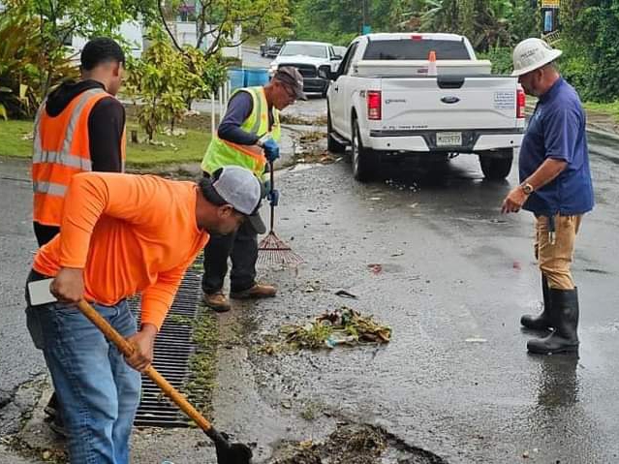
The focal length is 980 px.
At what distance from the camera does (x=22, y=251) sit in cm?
867

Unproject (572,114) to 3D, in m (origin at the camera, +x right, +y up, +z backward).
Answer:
(1.65, 0.74, -6.11)

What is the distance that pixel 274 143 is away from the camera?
711 centimetres

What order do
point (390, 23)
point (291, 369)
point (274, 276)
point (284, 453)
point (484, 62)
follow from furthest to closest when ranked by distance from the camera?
point (390, 23)
point (484, 62)
point (274, 276)
point (291, 369)
point (284, 453)

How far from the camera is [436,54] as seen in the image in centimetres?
1512

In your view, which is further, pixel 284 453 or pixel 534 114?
pixel 534 114

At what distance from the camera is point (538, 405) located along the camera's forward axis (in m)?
5.44

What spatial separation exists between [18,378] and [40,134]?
1790mm

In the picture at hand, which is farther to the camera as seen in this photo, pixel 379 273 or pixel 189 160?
pixel 189 160

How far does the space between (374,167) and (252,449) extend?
8721 mm

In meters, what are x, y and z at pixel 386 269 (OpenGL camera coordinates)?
(0.68, -0.33, -8.53)

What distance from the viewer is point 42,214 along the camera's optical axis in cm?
442

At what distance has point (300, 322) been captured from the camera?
6997 millimetres

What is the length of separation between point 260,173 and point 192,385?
6.85 ft

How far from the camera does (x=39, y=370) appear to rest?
18.8 feet

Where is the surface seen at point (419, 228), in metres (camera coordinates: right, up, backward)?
(1.16, 0.04, -10.24)

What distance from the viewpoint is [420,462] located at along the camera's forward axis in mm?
4764

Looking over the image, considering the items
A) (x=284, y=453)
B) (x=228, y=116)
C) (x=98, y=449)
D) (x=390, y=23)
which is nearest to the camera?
(x=98, y=449)

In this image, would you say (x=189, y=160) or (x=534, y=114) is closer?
(x=534, y=114)

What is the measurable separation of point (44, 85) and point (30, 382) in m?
10.5

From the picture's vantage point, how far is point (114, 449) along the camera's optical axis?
3873 millimetres

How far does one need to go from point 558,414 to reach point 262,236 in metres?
4.98

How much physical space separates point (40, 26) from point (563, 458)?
12984 millimetres
